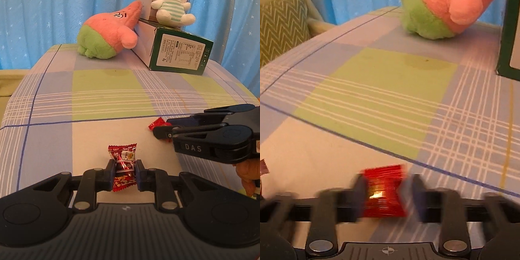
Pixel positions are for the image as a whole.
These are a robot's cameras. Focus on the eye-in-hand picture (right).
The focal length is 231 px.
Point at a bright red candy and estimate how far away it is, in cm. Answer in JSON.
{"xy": [385, 195], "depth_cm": 13.8}
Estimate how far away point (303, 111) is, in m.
0.247
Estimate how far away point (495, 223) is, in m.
0.064
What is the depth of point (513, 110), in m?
0.227
